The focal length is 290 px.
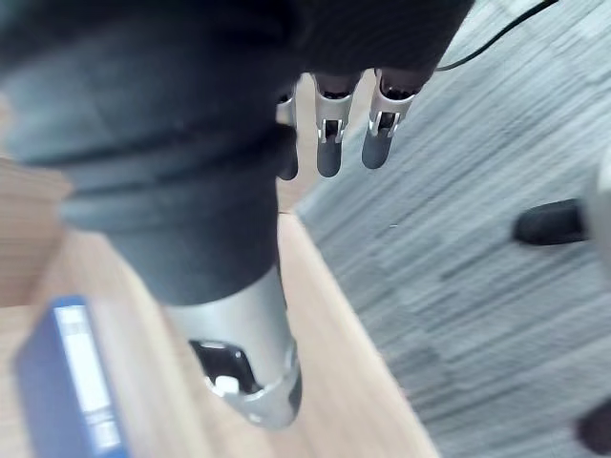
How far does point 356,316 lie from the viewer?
67.4 cm

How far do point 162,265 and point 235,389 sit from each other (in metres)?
0.036

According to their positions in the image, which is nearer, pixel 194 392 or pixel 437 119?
pixel 194 392

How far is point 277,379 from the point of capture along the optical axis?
0.235 ft

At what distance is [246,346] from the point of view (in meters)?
0.063

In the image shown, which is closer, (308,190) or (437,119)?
(437,119)

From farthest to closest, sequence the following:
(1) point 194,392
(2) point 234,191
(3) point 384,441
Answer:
(3) point 384,441, (1) point 194,392, (2) point 234,191

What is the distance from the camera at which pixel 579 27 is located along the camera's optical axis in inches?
18.41

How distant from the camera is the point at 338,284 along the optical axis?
699mm

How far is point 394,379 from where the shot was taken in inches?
24.59

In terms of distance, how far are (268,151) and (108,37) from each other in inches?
1.03

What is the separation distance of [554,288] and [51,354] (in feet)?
2.506

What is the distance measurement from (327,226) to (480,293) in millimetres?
345

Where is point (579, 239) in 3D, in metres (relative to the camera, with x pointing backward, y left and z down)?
(-0.453, -0.446, 0.000)

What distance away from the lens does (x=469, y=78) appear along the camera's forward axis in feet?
1.828

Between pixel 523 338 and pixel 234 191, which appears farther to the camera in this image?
pixel 523 338

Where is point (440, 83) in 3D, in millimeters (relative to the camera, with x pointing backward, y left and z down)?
(-584, -288, -312)

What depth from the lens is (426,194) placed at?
0.594 meters

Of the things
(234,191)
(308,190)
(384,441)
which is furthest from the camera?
(308,190)

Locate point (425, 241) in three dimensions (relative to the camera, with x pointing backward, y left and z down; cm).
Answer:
(-59.4, -26.2, 0.6)

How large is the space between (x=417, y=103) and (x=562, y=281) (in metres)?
0.420

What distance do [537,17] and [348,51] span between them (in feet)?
2.288

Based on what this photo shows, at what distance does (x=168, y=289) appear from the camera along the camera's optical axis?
55 millimetres
